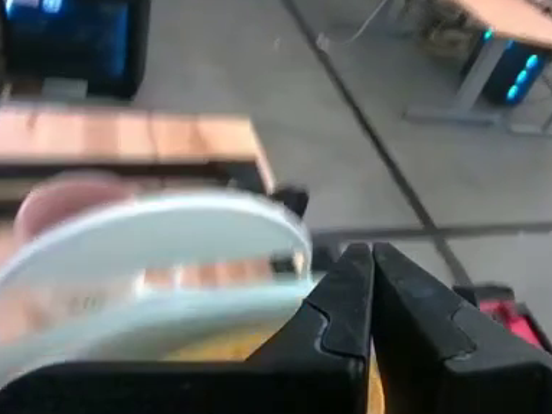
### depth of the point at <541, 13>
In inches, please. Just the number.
95.9

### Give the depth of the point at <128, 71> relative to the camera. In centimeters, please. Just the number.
196.5

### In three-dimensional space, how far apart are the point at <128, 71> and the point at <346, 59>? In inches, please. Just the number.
59.7

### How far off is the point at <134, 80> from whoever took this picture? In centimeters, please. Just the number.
200.2

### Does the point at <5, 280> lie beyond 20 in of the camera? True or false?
False.

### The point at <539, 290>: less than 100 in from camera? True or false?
True.

